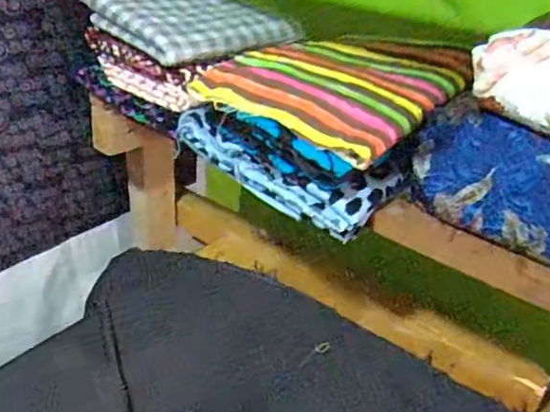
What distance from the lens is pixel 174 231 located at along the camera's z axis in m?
0.885

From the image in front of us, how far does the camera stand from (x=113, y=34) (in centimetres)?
60.3

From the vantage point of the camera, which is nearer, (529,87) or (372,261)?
(529,87)

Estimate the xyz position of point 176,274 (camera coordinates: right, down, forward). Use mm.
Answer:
(-126, 88, 743)

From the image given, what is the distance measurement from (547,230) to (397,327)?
0.305 meters

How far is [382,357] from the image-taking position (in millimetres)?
626

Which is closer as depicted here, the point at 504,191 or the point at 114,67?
the point at 504,191

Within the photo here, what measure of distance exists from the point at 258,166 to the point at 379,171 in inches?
4.20

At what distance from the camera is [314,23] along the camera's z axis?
93.6 centimetres

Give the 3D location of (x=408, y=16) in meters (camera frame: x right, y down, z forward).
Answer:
(0.186, -0.266, 0.827)

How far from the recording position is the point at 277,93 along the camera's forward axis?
20.51 inches

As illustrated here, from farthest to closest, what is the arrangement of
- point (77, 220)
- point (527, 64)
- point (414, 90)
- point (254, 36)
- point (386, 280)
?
point (77, 220)
point (386, 280)
point (254, 36)
point (414, 90)
point (527, 64)

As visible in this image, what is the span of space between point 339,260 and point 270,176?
0.902ft

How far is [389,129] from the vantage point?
500 mm

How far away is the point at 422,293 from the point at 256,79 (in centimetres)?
32.7

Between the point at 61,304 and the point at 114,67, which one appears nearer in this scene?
the point at 114,67

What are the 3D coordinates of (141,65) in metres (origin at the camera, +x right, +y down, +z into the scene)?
(-0.137, -0.143, 0.593)

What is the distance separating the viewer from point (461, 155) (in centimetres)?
46.5

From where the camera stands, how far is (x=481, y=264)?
47.5 cm

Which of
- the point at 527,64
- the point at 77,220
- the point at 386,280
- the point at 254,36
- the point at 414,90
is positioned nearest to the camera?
the point at 527,64

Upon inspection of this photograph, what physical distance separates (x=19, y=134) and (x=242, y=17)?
311 millimetres

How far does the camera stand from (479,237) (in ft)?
1.551

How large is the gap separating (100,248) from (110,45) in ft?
1.273
